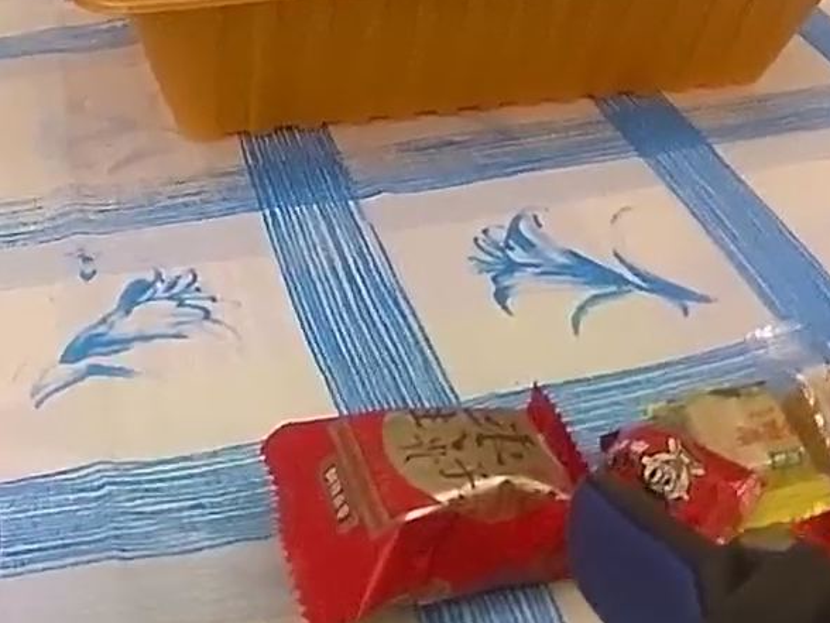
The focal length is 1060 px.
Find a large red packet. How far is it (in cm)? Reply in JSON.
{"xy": [388, 500], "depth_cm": 18.2}
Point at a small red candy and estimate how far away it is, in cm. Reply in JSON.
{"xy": [703, 488], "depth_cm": 19.4}
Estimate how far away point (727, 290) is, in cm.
26.7
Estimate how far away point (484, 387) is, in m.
0.24
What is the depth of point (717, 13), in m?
0.32
